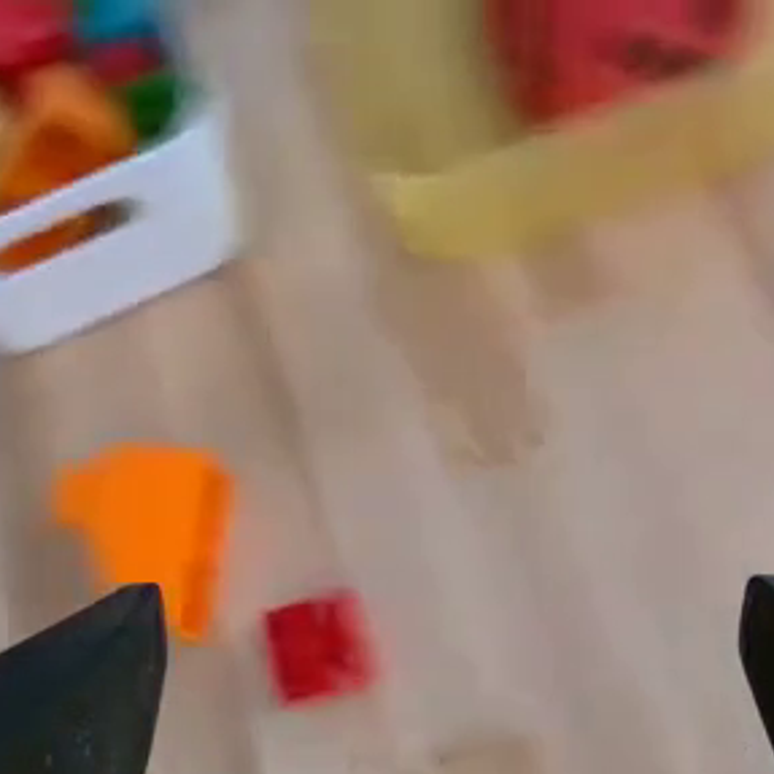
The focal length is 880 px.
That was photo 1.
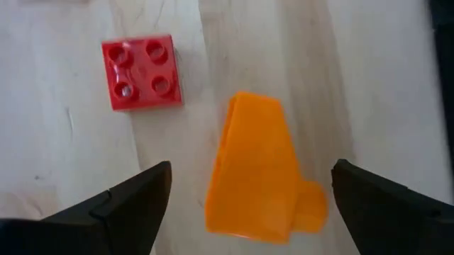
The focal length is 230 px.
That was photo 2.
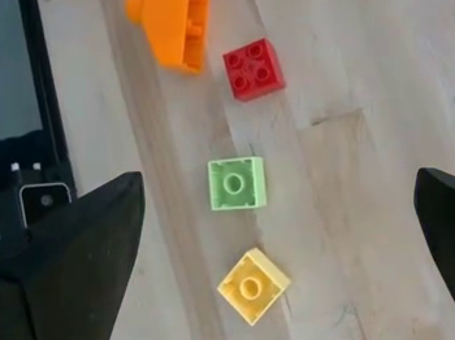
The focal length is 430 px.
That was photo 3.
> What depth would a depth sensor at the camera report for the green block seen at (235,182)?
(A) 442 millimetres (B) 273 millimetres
(B) 273 millimetres
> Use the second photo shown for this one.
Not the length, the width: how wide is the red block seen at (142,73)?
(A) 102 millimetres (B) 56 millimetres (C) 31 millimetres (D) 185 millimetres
(C) 31 millimetres
